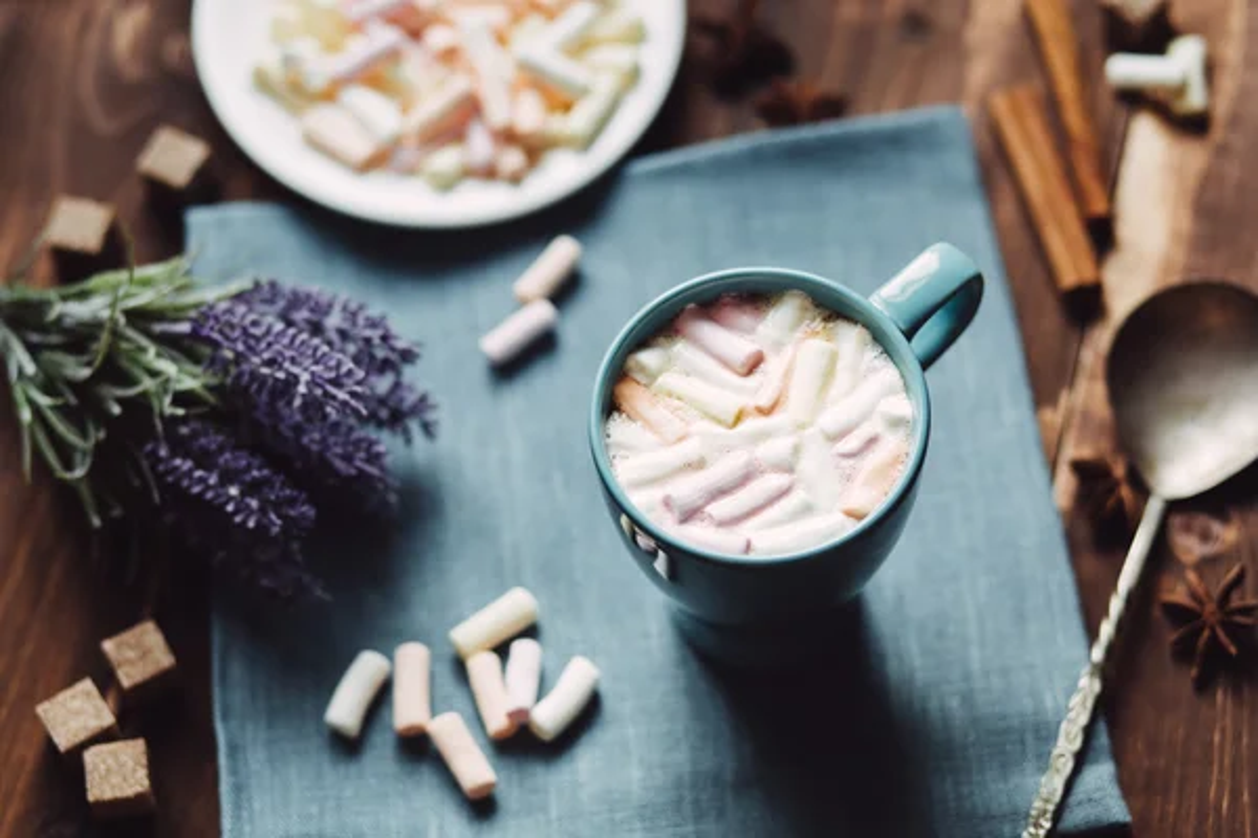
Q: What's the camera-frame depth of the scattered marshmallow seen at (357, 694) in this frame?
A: 26.3 inches
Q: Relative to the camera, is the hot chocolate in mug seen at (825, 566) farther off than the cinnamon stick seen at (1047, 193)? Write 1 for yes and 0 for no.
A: 0
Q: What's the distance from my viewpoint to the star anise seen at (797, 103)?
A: 29.8 inches
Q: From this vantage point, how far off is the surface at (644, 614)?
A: 26.8 inches
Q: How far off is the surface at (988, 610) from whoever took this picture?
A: 26.6 inches
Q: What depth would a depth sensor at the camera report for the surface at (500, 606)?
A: 26.6 inches
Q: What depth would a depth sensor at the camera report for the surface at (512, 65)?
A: 29.5 inches
